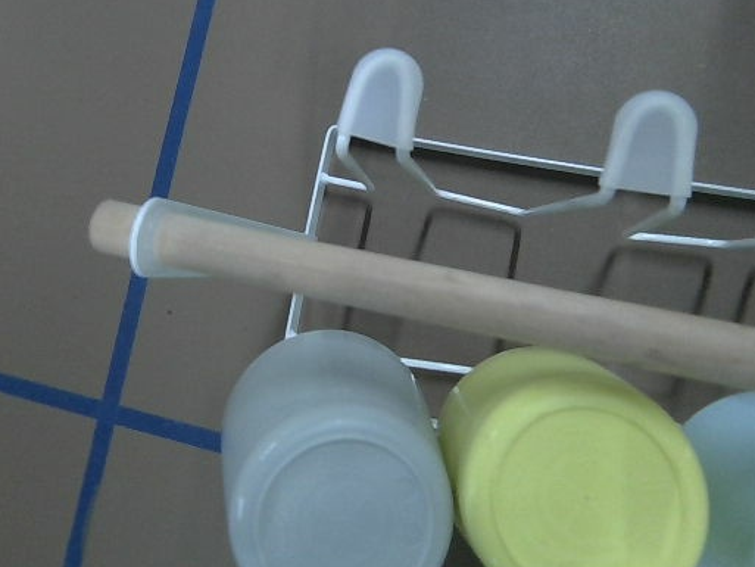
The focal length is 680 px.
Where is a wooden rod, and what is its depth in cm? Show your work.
Location: (729, 354)
Edges: (492, 335), (503, 278)
Size in pixels = √((503 − 492)² + (335 − 278)²) = 58 px
Actual size ≈ 1.3 cm
Distance = focal length × actual size / size in pixels = 680 × 1.3 / 58 = 15.2 cm
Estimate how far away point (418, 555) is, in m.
0.17
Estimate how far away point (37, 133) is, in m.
0.37
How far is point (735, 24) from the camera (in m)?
0.32
